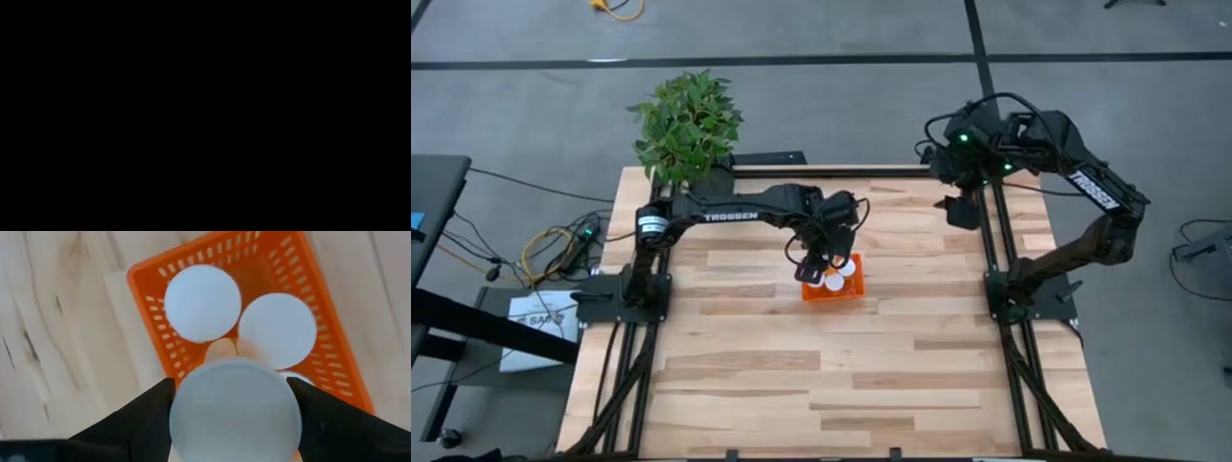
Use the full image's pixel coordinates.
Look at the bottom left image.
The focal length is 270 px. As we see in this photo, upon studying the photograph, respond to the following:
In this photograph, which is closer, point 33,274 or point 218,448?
point 218,448

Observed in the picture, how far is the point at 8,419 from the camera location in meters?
0.239

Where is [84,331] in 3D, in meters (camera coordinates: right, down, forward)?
(-0.102, -0.013, 0.232)

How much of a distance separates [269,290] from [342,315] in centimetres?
6.4

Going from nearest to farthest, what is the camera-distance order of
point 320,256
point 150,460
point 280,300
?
point 150,460 < point 280,300 < point 320,256

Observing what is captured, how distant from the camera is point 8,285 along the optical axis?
0.232m

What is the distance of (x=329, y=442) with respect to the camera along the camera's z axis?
0.074m

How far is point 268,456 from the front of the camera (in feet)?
0.289

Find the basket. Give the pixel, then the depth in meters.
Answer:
[253,271], 0.221 meters

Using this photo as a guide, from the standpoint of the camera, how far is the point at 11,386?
0.237 metres

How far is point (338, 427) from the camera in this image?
0.229 feet

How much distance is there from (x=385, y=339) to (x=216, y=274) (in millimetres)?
163

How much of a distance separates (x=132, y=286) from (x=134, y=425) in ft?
0.395

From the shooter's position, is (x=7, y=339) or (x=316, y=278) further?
(x=7, y=339)

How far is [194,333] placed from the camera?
0.522 feet

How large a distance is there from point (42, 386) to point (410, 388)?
313mm

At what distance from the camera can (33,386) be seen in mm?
237

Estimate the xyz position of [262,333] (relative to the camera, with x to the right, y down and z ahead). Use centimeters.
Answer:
(3.3, -0.8, 15.8)
